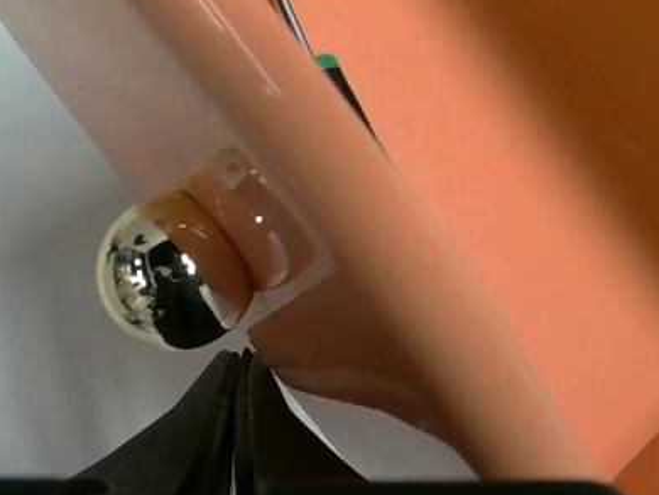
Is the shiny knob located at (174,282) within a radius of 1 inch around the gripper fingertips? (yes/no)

No

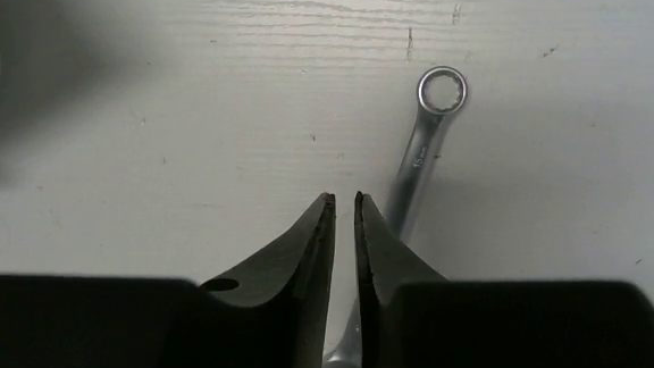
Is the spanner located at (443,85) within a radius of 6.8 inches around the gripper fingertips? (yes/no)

Yes

